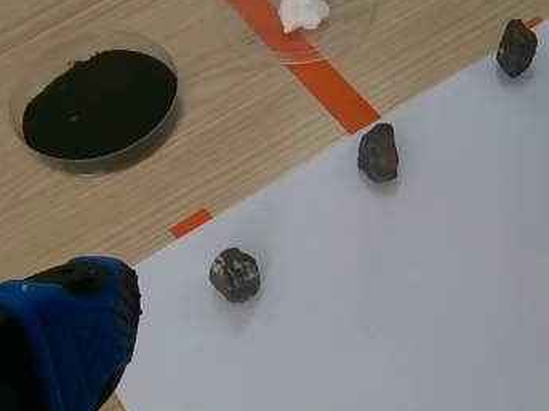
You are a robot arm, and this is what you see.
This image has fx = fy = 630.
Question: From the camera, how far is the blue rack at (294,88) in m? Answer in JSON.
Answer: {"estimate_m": null}

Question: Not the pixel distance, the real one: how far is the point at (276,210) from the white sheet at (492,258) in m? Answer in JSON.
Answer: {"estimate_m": 0.10}

